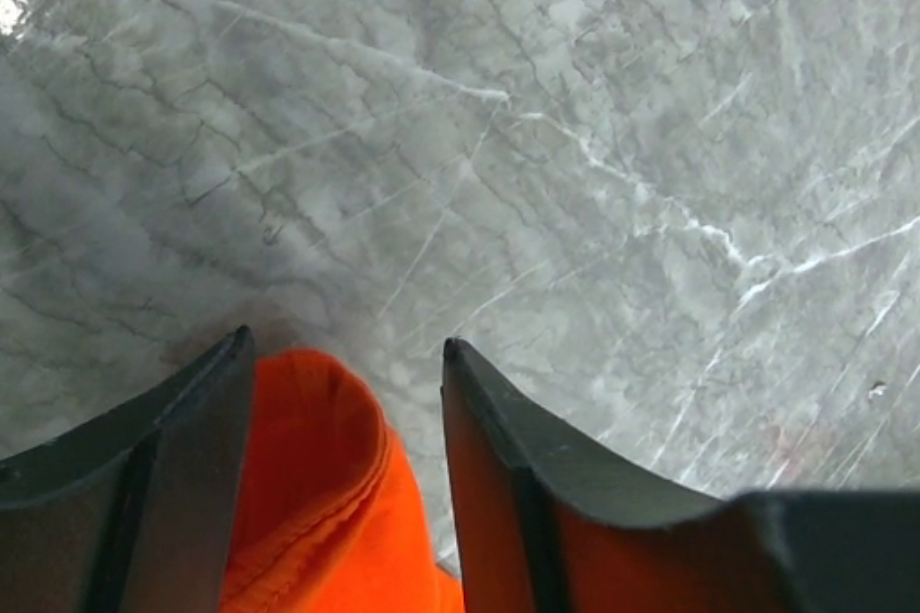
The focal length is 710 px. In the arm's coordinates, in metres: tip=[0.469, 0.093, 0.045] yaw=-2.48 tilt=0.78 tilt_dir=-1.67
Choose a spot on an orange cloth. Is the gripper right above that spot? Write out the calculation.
Orange cloth: pixel (338, 604)
Going straight down, the gripper lands at: (283, 306)
Offset right in the picture: about 0.000 m
Offset up in the picture: about -0.073 m
Picture right, in the arm's axes = (cos(yaw), sin(yaw)) = (cos(-2.48), sin(-2.48)) = (-0.789, -0.614)
Picture up, in the arm's axes = (-sin(yaw), cos(yaw)) = (0.614, -0.789)
Move = offset right * picture right + offset up * picture up = 0.000 * (-0.789, -0.614) + (-0.073) * (0.614, -0.789) = (-0.045, 0.058) m
Target = tip + move = (0.469, 0.093) + (-0.045, 0.058) = (0.424, 0.151) m
Distance to move = sqrt((-0.045)^2 + 0.058^2) = 0.073 m
Lined up (within 0.02 m)? 0.073 >= 0.02, so no
